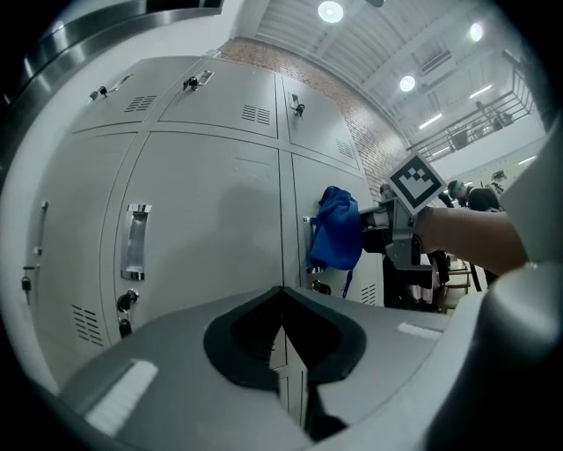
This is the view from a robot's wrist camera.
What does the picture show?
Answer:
A wide-angle wrist camera view of grey metal lockers with keys in their locks, with another gripper on the right by a blue fabric item at a locker door.
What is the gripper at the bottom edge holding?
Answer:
Nothing that can be seen.
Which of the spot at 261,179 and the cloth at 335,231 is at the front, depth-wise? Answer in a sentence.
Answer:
Checking the spot at 261,179 against the cloth at 335,231, the one with less depth is the cloth at 335,231.
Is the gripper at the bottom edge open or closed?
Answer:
It looks slightly open, with a narrow gap between its fingers.
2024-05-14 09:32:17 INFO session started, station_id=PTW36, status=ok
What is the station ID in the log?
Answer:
PTW36
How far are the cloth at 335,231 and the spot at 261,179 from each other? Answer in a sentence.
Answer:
The actual distance between the cloth at 335,231 and the spot at 261,179 is close to 15.4 centimeters.
